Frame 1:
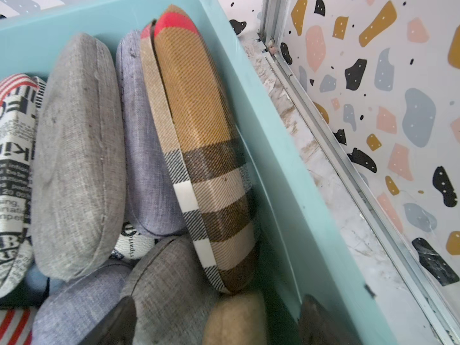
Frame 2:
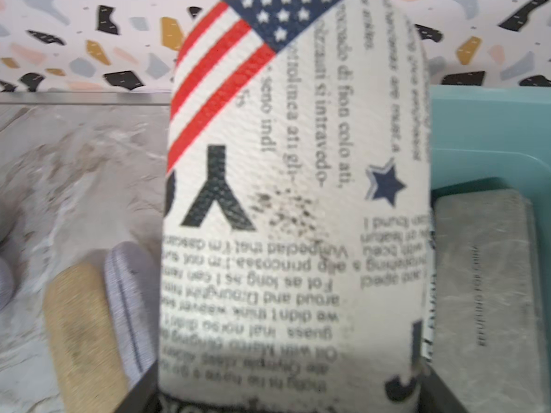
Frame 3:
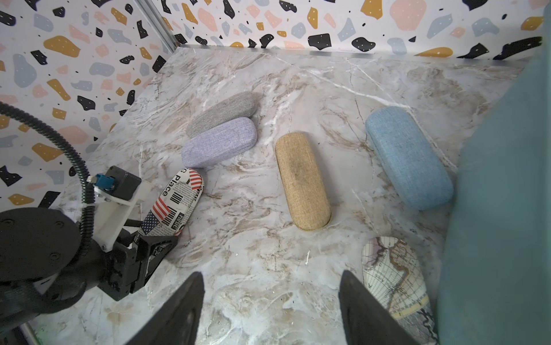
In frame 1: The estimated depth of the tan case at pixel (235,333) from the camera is 10.5 centimeters.
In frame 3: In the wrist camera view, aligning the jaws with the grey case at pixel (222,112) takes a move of 10.5 centimeters to the left and 1.1 centimeters up.
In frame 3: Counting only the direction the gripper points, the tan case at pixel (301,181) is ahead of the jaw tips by 19.1 centimeters.
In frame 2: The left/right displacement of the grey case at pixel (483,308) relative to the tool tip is 13.4 centimeters to the right.
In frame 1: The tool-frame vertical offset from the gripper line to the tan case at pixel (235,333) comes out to 1.9 centimeters down.
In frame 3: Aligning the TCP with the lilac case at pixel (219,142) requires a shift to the left.
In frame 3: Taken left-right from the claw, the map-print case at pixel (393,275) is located 13.3 centimeters to the right.
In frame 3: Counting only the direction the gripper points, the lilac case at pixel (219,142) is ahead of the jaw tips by 29.7 centimeters.
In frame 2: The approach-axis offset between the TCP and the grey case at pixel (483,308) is 9.5 centimeters.
